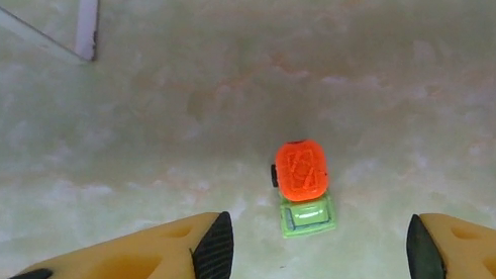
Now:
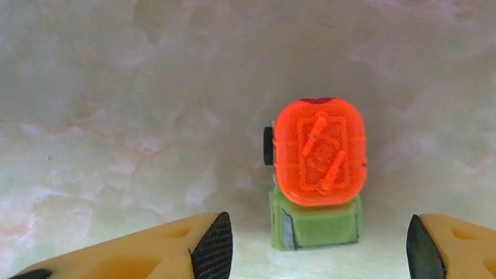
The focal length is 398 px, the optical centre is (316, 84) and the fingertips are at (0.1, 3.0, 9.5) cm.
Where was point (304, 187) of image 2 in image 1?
[293, 190]
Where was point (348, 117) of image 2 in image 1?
[313, 149]
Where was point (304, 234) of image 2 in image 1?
[298, 218]
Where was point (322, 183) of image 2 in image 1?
[303, 186]
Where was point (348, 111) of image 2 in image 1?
[313, 146]
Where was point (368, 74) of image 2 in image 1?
[330, 126]
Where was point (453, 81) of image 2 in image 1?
[382, 123]
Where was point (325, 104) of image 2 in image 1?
[301, 143]
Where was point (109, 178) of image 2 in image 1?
[181, 209]
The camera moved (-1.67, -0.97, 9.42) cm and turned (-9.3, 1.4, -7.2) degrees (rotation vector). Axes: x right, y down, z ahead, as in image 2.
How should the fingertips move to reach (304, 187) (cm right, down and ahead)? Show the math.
Match in image 1: (293, 190)
Lens distortion: small
Corrected for the turn = (293, 190) rotated by (9.3, -1.4, 7.2) degrees = (275, 119)
Shift in y = 119 - 187 = -68 px
Pixels from centre = 119 - 84 = 35 px
Depth = (focal length × move down - pixels from centre × move ahead) / shift = (398 × (-0.97) - 35 × 9.42) / (-68) = (-386.06 - 329.7) / (-68) = -715.76 / (-68) = 10.5 cm
Right of the camera = (x - centre x) × depth / focal length = (304 - 316) × 10.5 / 398 = -0.3 cm
Down from the camera = (y - centre y) × depth / focal length = (187 - 84) × 10.5 / 398 = 2.7 cm
Offset = (right, down, depth) - fingertips = (-0.3, 2.7, 10.5) - (0.1, 3.0, 9.5) = (-0.4, -0.3, 1.0) cm
Between the fingers? maybe
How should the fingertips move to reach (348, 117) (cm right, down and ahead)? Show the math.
Match in image 1: (313, 149)
Lens distortion: small
Corrected for the turn = (313, 149) rotated by (9.3, -1.4, 7.2) degrees = (299, 83)
Shift in x = 299 - 348 = -49 px
Pixels from centre = 299 - 316 = -17 px
Depth = (focal length × move right - pixels from centre × move ahead) / shift = (398 × (-1.67) - (-17) × 9.42) / (-49) = (-664.66 - (-160.14)) / (-49) = -504.52 / (-49) = 10.3 cm
Right of the camera = (x - centre x) × depth / focal length = (348 - 316) × 10.3 / 398 = 0.8 cm
Down from the camera = (y - centre y) × depth / focal length = (117 - 84) × 10.3 / 398 = 0.9 cm
Offset = (right, down, depth) - fingertips = (0.8, 0.9, 10.3) - (0.1, 3.0, 9.5) = (0.7, -2.1, 0.8) cm
Between the fingers? no
